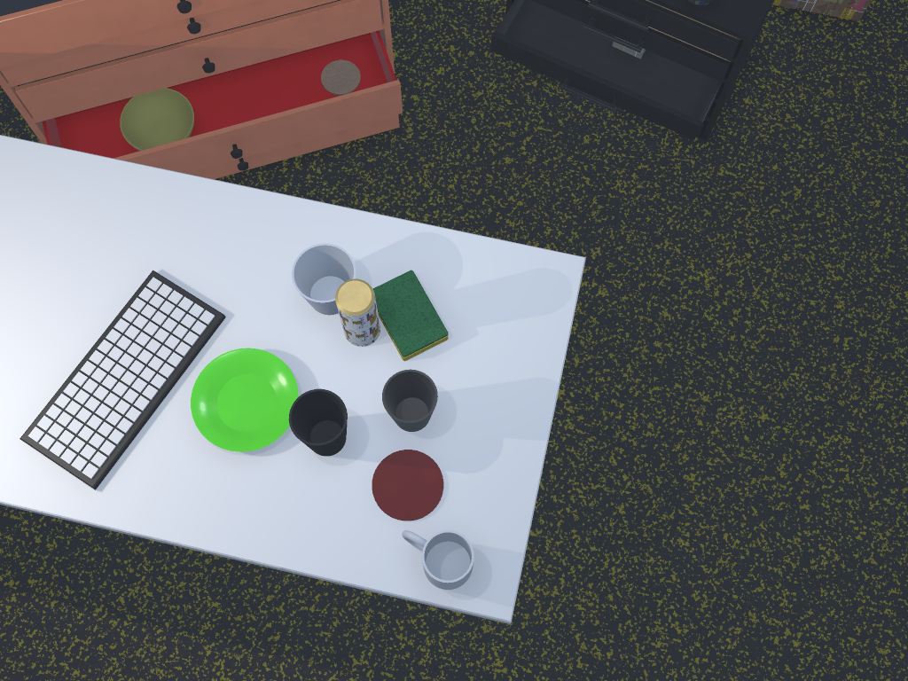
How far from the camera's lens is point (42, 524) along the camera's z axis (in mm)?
2387

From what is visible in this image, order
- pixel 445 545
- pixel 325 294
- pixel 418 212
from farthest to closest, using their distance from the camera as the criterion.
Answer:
pixel 418 212
pixel 325 294
pixel 445 545

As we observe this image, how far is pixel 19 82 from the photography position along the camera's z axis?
223.3 cm

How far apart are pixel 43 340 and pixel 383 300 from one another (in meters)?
0.495

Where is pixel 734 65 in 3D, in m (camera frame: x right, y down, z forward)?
(0.622, -0.610, 2.401)

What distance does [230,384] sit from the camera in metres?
1.538

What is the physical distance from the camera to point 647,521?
239.4 centimetres

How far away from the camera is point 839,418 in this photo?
97.36 inches

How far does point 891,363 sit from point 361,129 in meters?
1.372

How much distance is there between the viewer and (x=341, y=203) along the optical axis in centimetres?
264.6

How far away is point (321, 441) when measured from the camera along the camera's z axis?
4.960ft

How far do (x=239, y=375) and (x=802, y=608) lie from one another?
142.1 cm

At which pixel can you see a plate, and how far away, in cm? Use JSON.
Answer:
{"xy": [244, 399], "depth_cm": 153.1}

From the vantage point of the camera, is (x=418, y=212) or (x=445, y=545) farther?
(x=418, y=212)

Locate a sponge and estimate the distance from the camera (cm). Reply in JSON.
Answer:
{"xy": [409, 316], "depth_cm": 155.1}

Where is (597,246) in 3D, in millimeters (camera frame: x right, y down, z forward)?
(345, -227, 2611)

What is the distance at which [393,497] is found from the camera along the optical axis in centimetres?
148.6

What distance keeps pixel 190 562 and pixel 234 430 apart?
0.956 meters

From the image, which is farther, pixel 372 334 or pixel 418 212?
pixel 418 212
